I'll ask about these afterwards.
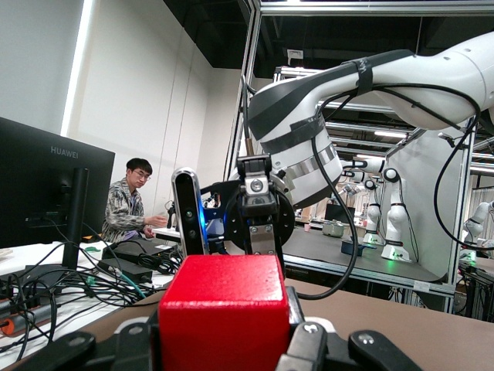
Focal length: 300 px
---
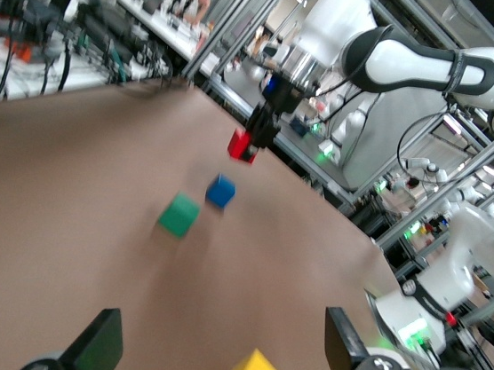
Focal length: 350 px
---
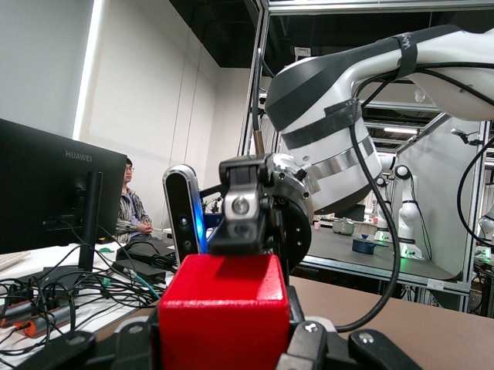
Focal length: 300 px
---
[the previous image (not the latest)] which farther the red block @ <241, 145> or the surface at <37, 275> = red block @ <241, 145>
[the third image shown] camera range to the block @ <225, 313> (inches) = 4.1
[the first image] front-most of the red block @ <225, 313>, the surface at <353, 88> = red block @ <225, 313>
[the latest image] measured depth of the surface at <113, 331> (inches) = 25.2
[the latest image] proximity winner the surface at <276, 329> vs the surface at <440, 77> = surface at <276, 329>
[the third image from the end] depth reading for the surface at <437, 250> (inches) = 77.4
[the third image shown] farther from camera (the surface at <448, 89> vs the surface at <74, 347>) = surface at <448, 89>
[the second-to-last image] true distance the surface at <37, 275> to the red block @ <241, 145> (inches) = 15.6
